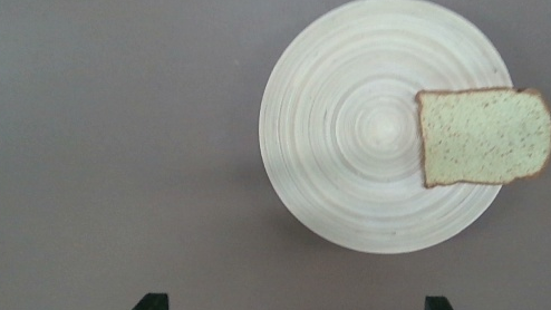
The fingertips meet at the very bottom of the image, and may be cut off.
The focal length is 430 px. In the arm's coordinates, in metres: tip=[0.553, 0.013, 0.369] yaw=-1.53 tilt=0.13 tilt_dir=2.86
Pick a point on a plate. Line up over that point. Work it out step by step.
Plate: at (338, 131)
Spot straight below the gripper: (329, 129)
Error right in the image ≈ 0.010 m
Error up in the image ≈ -0.002 m
Image right, in the arm's axes = (cos(yaw), sin(yaw)) = (cos(-1.53), sin(-1.53)) = (0.041, -0.999)
Image up, in the arm's axes = (-sin(yaw), cos(yaw)) = (0.999, 0.041)
Move = error right * image right + error up * image up = 0.010 * (0.041, -0.999) + (-0.002) * (0.999, 0.041) = (-0.002, -0.010) m
Target = tip + move = (0.553, 0.013) + (-0.002, -0.010) = (0.551, 0.003) m
Distance to move = sqrt((-0.002)^2 + (-0.010)^2) = 0.010 m
Already lined up (within 0.02 m)? 0.010 < 0.02, so yes
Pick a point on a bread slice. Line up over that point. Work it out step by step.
Bread slice: at (486, 136)
Spot straight below the gripper: (329, 129)
Error right in the image ≈ 0.176 m
Error up in the image ≈ -0.004 m
Image right, in the arm's axes = (cos(yaw), sin(yaw)) = (cos(-1.53), sin(-1.53)) = (0.041, -0.999)
Image up, in the arm's axes = (-sin(yaw), cos(yaw)) = (0.999, 0.041)
Move = error right * image right + error up * image up = 0.176 * (0.041, -0.999) + (-0.004) * (0.999, 0.041) = (0.003, -0.176) m
Target = tip + move = (0.553, 0.013) + (0.003, -0.176) = (0.556, -0.163) m
Distance to move = sqrt(0.003^2 + (-0.176)^2) = 0.176 m
Already lined up (within 0.02 m)? 0.176 >= 0.02, so no
